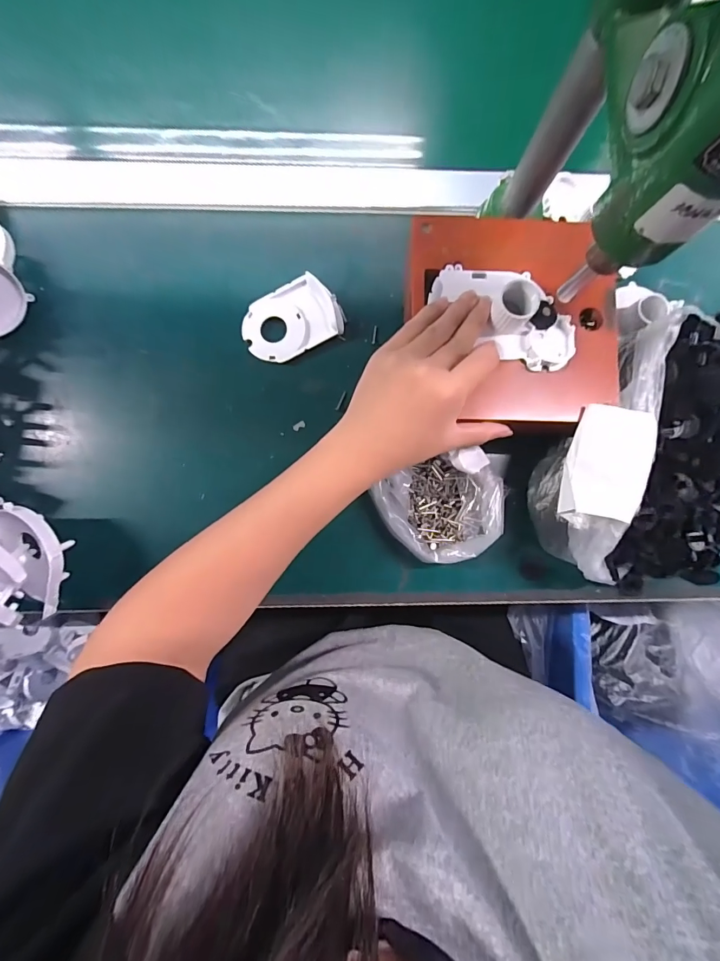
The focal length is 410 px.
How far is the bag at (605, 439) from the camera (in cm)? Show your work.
Edges: (648, 297), (562, 560)
True span ~ 21.7 cm
Apparent span = sqrt((648 - 562)**2 + (560 - 297)**2) = 277 px
Distance = focal length * true span / apparent span = 410 * 21.7 / 277 = 32.1 cm
